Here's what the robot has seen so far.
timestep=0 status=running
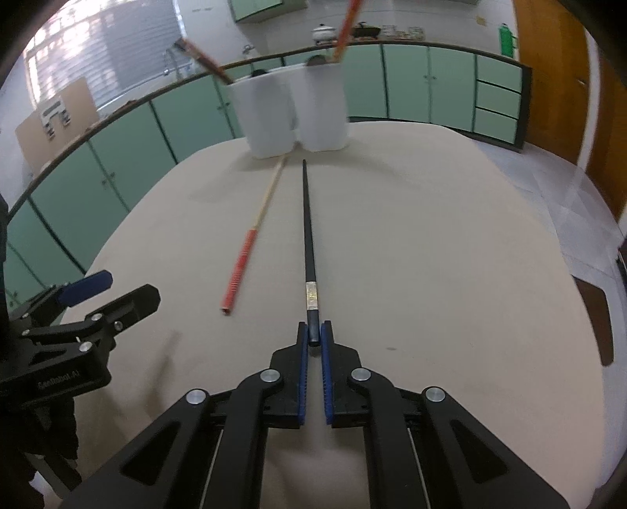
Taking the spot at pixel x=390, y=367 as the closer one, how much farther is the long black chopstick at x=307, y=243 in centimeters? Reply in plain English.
Along the optical axis, the long black chopstick at x=307, y=243 lies beyond the spot at pixel x=390, y=367 by 6.0 centimetres.

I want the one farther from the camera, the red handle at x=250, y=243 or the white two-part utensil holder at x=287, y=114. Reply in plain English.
From the camera's viewpoint, the farther of the red handle at x=250, y=243 and the white two-part utensil holder at x=287, y=114 is the white two-part utensil holder.

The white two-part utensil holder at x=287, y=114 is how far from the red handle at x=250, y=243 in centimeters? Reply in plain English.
The red handle at x=250, y=243 and the white two-part utensil holder at x=287, y=114 are 19.2 centimetres apart.

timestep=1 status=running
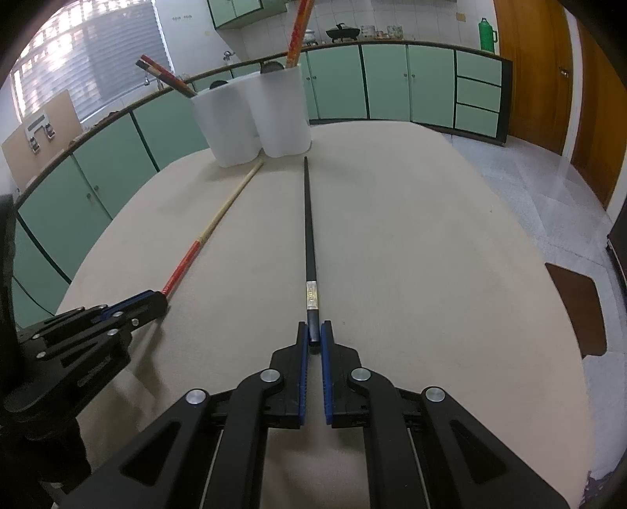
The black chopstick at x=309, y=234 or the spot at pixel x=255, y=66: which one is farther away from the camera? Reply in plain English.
Out of the black chopstick at x=309, y=234 and the spot at pixel x=255, y=66, the one further from the camera is the spot at pixel x=255, y=66.

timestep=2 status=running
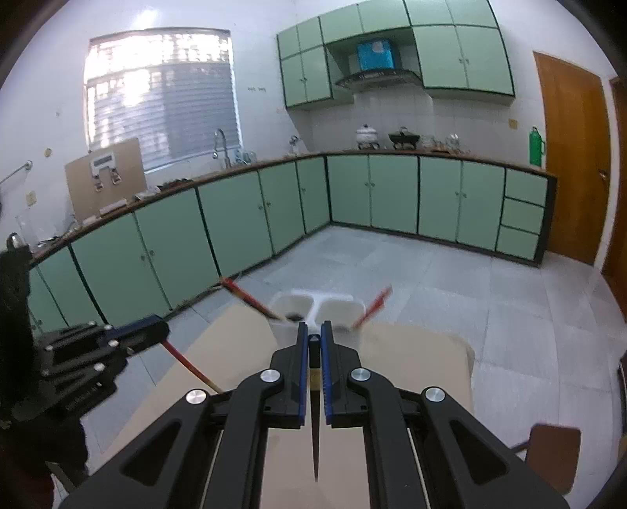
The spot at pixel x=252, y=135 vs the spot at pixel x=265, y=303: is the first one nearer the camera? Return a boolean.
False

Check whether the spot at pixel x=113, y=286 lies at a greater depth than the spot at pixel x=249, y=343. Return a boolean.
True

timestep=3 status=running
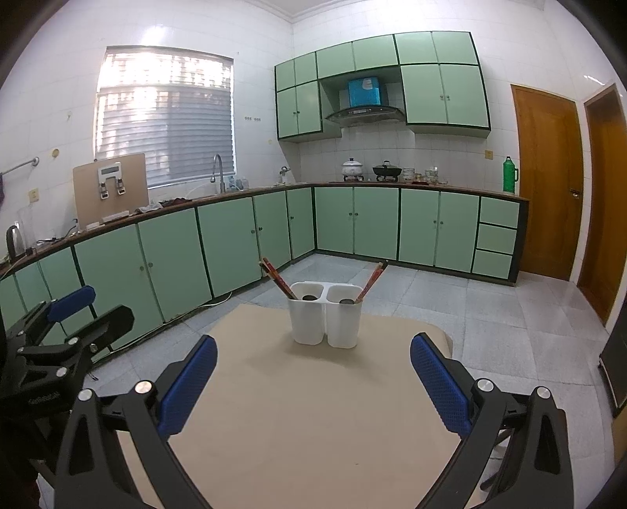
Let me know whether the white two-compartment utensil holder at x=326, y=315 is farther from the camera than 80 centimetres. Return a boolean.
False

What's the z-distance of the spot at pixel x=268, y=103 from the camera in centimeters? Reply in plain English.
The depth of the spot at pixel x=268, y=103 is 235.5 centimetres.

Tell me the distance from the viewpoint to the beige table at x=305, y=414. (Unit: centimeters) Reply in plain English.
The depth of the beige table at x=305, y=414 is 34.0 centimetres.

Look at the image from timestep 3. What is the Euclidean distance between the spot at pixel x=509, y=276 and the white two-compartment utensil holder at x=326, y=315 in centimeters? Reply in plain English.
The segment joining the spot at pixel x=509, y=276 and the white two-compartment utensil holder at x=326, y=315 has a length of 202.2 centimetres.

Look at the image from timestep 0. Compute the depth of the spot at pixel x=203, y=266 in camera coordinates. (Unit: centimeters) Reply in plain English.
From where the picture was taken, the spot at pixel x=203, y=266 is about 19.3 centimetres away.

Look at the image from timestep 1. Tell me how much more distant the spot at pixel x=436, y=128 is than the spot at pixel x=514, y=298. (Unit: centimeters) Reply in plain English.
Relative to the camera, the spot at pixel x=436, y=128 is deeper than the spot at pixel x=514, y=298 by 140.8 centimetres.

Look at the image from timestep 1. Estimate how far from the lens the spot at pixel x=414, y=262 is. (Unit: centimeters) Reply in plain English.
From the lens, the spot at pixel x=414, y=262 is about 15.2 centimetres away.

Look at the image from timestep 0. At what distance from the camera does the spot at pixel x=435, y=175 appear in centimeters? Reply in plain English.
Relative to the camera, the spot at pixel x=435, y=175 sits at a depth of 22.4 centimetres.

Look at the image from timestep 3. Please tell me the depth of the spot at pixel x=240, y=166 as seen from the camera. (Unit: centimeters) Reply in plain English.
From the lens, the spot at pixel x=240, y=166 is about 227.9 centimetres away.

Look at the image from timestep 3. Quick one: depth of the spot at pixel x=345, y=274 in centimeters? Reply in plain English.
The z-distance from the camera to the spot at pixel x=345, y=274 is 212.6 centimetres.

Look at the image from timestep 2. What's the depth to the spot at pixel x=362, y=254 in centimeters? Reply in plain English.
The spot at pixel x=362, y=254 lies at roughly 187.6 centimetres from the camera.

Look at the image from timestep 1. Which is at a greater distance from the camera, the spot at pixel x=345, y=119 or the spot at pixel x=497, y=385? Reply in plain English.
Of the spot at pixel x=345, y=119 and the spot at pixel x=497, y=385, the more distant from the viewpoint is the spot at pixel x=345, y=119.

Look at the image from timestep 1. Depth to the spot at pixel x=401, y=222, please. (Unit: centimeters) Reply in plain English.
Seen from the camera, the spot at pixel x=401, y=222 lies at a depth of 17.9 centimetres.

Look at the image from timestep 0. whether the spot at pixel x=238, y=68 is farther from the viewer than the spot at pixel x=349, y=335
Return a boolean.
True

